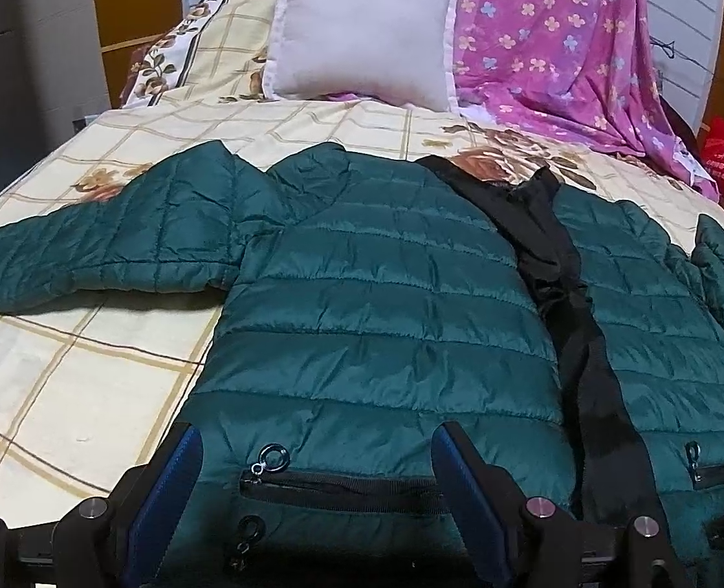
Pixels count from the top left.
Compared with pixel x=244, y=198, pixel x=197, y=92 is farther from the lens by 0.46 metres.
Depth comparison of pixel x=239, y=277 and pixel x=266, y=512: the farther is pixel x=239, y=277.
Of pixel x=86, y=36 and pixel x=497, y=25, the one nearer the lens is pixel x=497, y=25.
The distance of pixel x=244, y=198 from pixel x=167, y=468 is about 0.24 metres.
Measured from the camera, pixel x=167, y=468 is 0.08 metres away.
